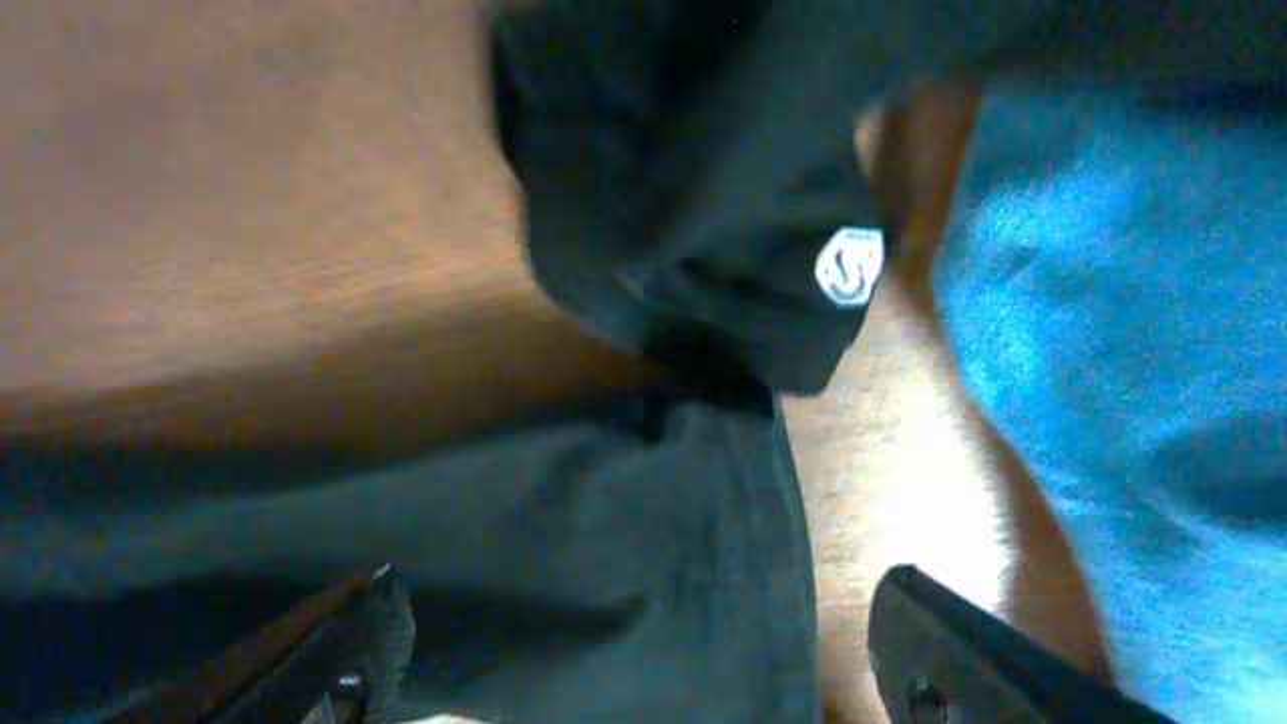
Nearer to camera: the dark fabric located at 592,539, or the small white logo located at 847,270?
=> small white logo
